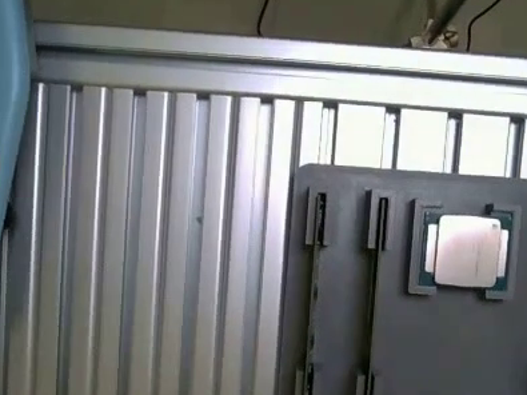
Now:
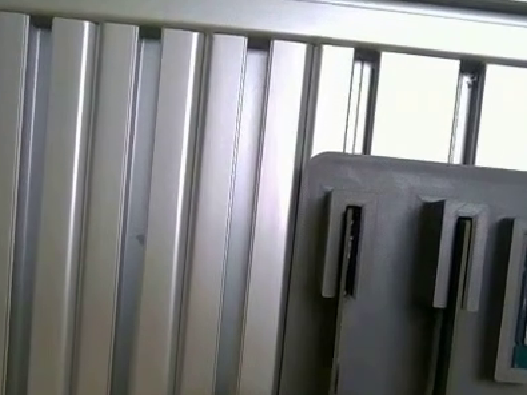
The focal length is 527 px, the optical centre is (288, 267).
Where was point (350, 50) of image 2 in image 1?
[320, 103]
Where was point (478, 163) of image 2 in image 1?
[398, 167]
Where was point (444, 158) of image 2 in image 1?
[377, 164]
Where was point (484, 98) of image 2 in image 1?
[401, 128]
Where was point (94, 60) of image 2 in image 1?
[170, 115]
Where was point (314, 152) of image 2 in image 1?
[301, 164]
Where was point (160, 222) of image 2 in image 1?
[212, 208]
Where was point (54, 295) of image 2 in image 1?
[150, 253]
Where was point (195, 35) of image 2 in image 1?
[229, 98]
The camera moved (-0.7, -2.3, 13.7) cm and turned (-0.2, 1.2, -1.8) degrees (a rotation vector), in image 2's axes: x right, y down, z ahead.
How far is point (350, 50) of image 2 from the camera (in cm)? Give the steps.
Same point in image 1: (320, 103)
Lens distortion: small
Without the rotation = (320, 103) rotated by (0.2, -1.2, 1.8) degrees = (314, 102)
Parallax in y = 102 − 50 = 52 px
Pixels from centre = 102 − 267 = -165 px
Depth = (focal length × move down − pixels from centre × move ahead) ÷ parallax = (527 × (-2.3) − (-165) × 13.7) ÷ 52 = (-1212.1 − (-2260.5)) ÷ 52 = 1048.4 ÷ 52 = 20.2 cm
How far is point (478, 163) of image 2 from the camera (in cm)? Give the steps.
Same point in image 1: (398, 167)
Lens distortion: small
Without the rotation = (398, 167) rotated by (0.2, -1.2, 1.8) degrees = (390, 169)
Parallax in x = 390 − 478 = -88 px
Pixels from centre = 390 − 288 = 102 px
Depth = (focal length × move right − pixels from centre × move ahead) ÷ parallax = (527 × (-0.7) − 102 × 13.7) ÷ (-88) = (-368.9 − 1397.4) ÷ (-88) = -1766.3 ÷ (-88) = 20.1 cm
